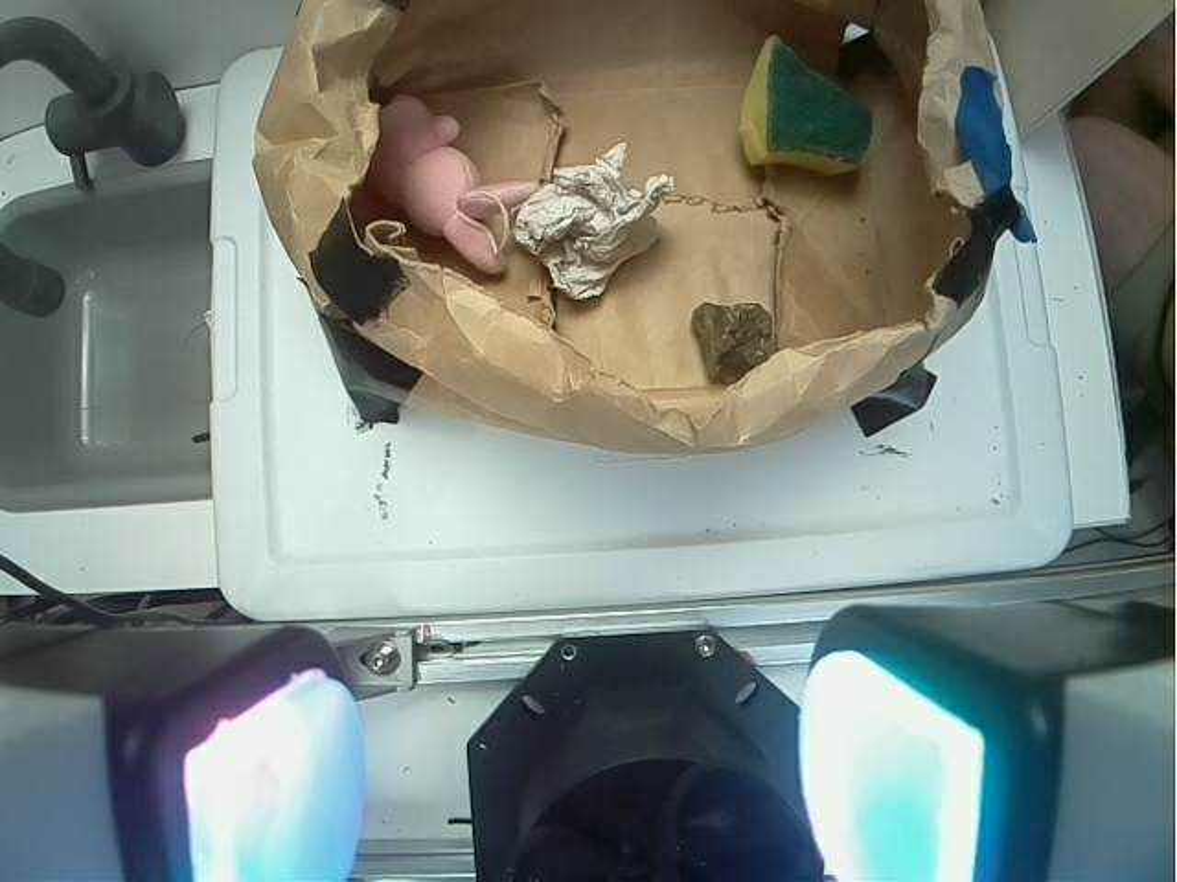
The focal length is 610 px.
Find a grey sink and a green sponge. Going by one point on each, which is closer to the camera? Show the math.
Grey sink: pixel (103, 359), depth: about 39.0 cm
Green sponge: pixel (804, 107), depth: about 25.4 cm
Comparison: 25.4 < 39.0
Closer to the camera: green sponge
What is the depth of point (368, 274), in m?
0.169
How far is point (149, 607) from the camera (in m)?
0.318
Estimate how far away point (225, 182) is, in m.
0.309
